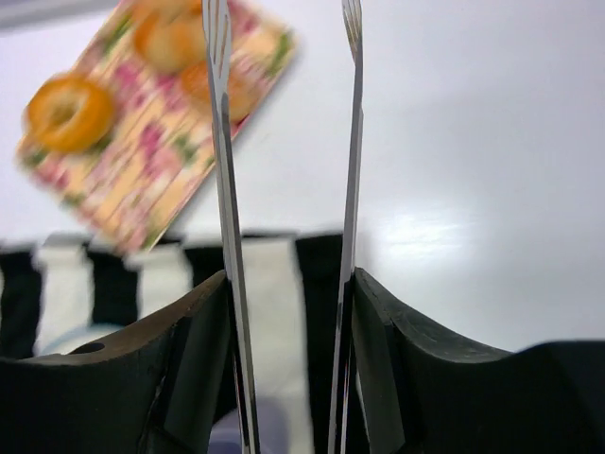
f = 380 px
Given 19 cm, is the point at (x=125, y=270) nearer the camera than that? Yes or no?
no
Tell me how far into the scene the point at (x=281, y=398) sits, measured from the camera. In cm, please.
The range from the camera to the point at (x=281, y=398) is 36.6 cm.
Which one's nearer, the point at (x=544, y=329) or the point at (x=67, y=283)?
In the depth comparison of the point at (x=544, y=329) and the point at (x=67, y=283), the closer one is the point at (x=544, y=329).
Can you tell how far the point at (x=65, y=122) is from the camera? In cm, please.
From the lens, the point at (x=65, y=122) is about 39.1 cm away.
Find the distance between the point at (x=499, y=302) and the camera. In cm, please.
The z-distance from the camera to the point at (x=499, y=302) is 35.0 cm.
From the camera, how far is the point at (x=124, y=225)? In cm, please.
The point at (x=124, y=225) has a depth from the camera of 40.7 cm.
